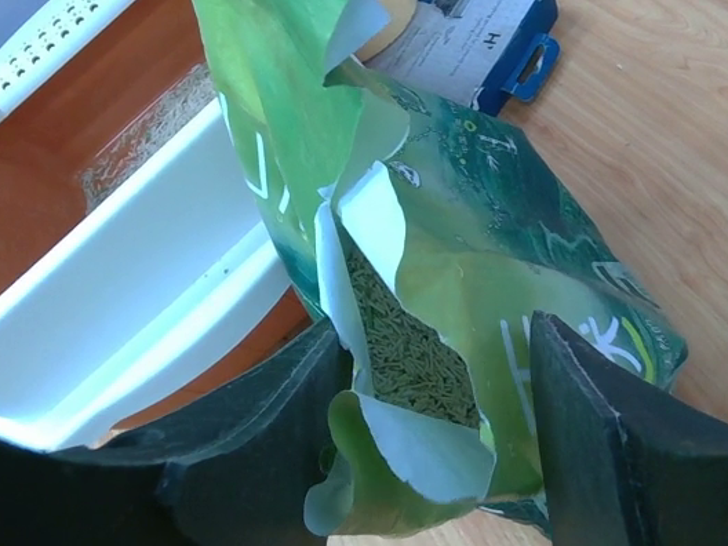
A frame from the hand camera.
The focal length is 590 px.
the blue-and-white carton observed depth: 40.7 centimetres
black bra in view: no
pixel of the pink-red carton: can't see any pink-red carton
